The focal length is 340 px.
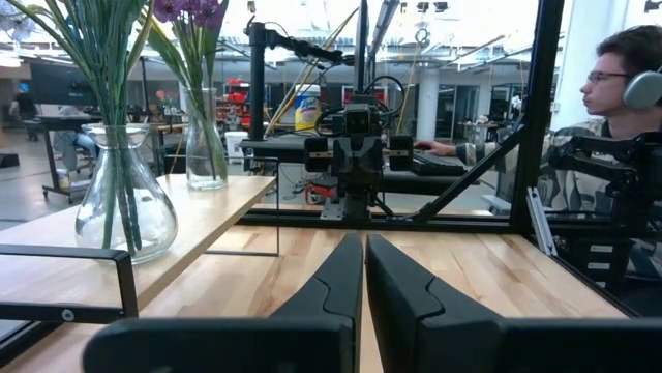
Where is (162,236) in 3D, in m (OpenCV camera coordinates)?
(-0.146, 0.040, 0.285)

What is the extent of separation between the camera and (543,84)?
0.621 metres

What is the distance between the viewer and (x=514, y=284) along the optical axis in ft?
1.723

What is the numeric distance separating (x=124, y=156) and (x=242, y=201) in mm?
182

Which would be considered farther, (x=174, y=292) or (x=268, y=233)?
(x=268, y=233)

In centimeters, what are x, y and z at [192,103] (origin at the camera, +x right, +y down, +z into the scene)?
(-22.1, -13.5, 52.2)

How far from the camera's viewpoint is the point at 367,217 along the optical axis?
0.742m

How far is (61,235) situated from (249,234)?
39.6cm

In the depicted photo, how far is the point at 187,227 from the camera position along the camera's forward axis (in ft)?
1.146

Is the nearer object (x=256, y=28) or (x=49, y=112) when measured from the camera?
(x=256, y=28)

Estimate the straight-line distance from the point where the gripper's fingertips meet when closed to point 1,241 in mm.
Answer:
383

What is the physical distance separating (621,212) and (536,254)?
0.262 metres

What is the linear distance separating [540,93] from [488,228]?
291 mm

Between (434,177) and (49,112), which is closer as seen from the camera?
(434,177)

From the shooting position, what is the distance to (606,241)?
739mm

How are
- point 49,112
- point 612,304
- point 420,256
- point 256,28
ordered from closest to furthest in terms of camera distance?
point 612,304 < point 420,256 < point 256,28 < point 49,112

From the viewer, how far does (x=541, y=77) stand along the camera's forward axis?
24.37 inches

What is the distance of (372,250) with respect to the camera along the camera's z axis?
91 millimetres

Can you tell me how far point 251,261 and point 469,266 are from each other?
38.1 centimetres

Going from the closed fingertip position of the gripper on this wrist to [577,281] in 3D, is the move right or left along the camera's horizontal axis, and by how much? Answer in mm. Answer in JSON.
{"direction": "right", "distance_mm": 388}

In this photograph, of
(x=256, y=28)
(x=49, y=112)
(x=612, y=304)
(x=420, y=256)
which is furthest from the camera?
(x=49, y=112)

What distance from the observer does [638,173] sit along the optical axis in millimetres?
688

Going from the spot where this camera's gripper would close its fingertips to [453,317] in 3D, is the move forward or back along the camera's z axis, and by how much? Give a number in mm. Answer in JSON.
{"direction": "back", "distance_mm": 52}

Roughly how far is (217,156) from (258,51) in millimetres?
566

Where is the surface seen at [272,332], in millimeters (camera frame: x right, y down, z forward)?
(-6, 15, 35)

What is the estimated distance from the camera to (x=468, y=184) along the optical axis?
2.249 ft

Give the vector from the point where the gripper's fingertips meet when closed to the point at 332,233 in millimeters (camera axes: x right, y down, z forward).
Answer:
(-13, 75, 614)
